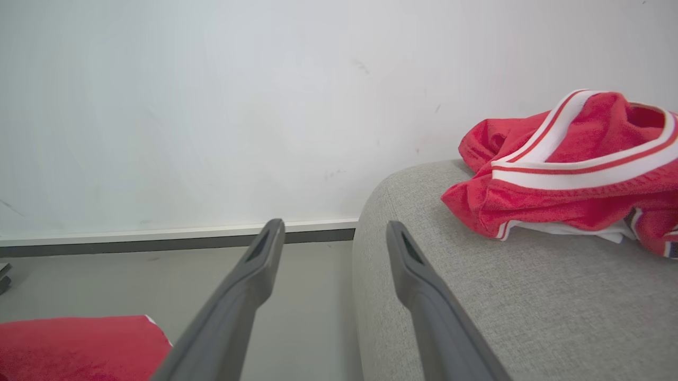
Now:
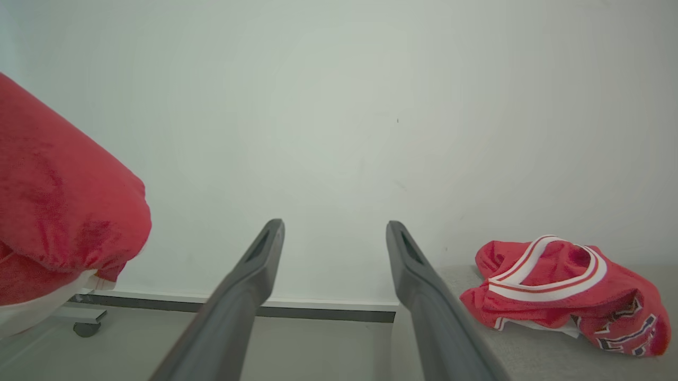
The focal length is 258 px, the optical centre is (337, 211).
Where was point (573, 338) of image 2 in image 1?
[615, 243]
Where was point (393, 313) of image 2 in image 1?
[353, 230]
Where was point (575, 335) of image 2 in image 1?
[617, 239]
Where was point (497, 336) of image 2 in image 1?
[499, 248]
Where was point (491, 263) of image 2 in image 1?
[483, 150]
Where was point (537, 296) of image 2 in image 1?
[579, 178]
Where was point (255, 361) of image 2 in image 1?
[200, 299]
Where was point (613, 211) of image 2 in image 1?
hidden
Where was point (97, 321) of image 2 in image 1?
[2, 277]
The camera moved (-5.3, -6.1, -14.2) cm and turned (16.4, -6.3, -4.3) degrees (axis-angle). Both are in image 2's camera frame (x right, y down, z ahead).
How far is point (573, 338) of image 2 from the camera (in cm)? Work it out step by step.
Same point in image 1: (615, 243)
Lens distortion: too large to triangulate
Depth by eye ≈ 28.4 cm
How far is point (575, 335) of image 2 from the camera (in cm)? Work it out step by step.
Same point in image 1: (617, 239)
Lens distortion: too large to triangulate
Depth by eye ≈ 28.5 cm
